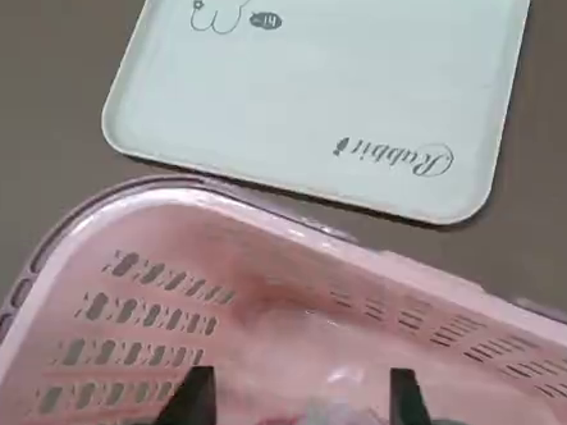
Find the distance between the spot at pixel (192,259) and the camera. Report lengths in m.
About 0.261 m
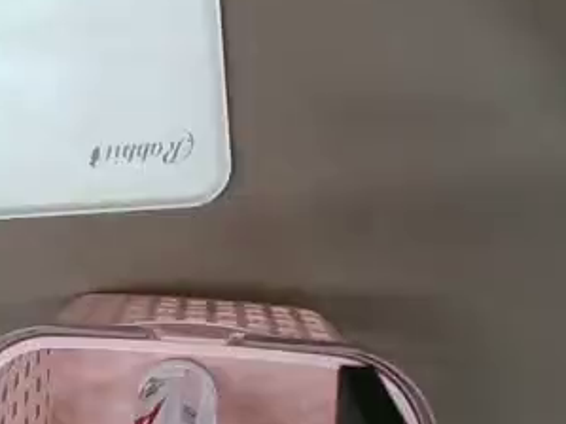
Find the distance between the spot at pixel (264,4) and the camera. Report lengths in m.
About 0.588 m
